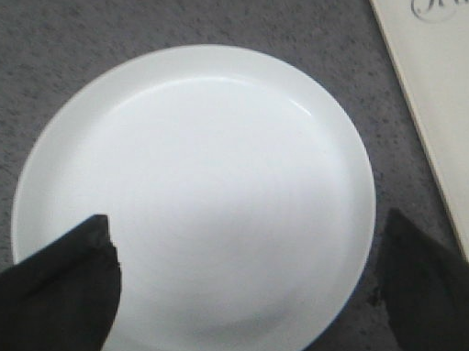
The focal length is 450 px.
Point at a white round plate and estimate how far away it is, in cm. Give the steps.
Pixel: (225, 166)
Edge pixels: (100, 77), (299, 350)
Size in the image = √((299 − 100)² + (350 − 77)²) = 338 px
Physical size ≈ 18.1 cm
Distance = focal length × physical size / size in the image = 450 × 18.1 / 338 = 24.1 cm
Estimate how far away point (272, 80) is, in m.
0.27
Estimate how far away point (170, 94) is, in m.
0.27
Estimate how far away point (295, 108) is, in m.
0.27
